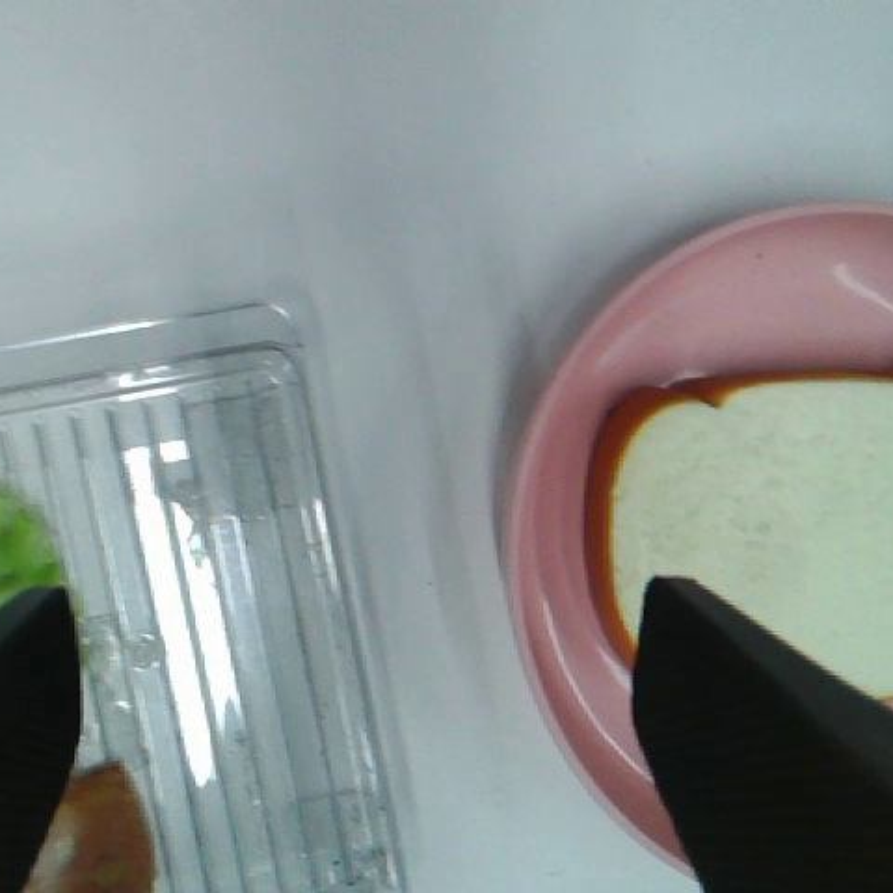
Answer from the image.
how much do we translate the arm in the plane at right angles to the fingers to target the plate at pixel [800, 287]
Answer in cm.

It needs 14.4cm right and 0.4cm up.

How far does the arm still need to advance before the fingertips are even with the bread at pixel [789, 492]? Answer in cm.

14.4cm forward.

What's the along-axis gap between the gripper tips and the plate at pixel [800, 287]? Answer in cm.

Estimated 18.3cm.

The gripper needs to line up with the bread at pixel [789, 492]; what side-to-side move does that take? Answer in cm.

Maybe 13.1cm right.

